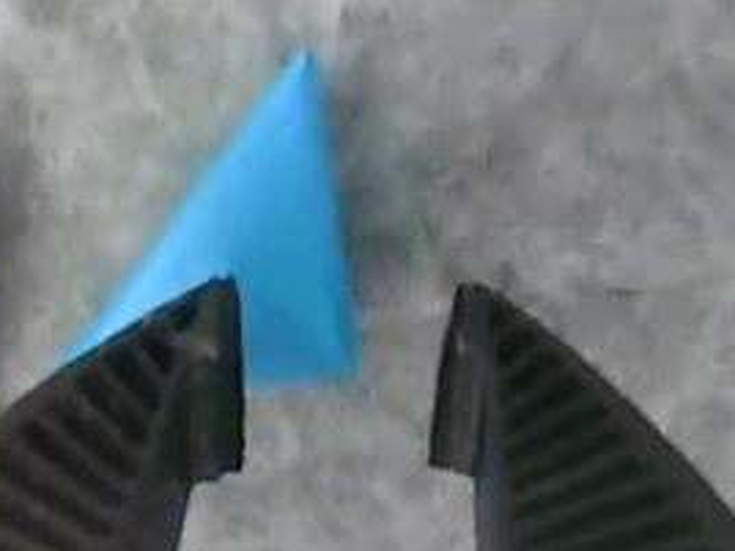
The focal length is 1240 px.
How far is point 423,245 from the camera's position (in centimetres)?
13.9

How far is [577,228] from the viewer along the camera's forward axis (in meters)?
0.140

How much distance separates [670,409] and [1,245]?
78 millimetres

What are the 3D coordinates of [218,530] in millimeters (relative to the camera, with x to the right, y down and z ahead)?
(-17, 29, 148)

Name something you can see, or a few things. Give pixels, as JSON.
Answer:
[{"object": "light blue triangle", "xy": [259, 217]}]

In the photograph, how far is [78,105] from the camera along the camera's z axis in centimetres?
13.0

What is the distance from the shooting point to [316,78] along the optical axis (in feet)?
0.423

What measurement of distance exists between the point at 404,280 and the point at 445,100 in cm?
2.1

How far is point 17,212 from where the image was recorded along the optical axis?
13.4 centimetres

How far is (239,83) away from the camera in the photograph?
131 millimetres

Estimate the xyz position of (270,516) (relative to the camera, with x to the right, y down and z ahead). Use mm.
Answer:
(-11, 28, 148)

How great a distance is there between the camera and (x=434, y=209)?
138mm

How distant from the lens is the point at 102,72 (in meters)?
0.129
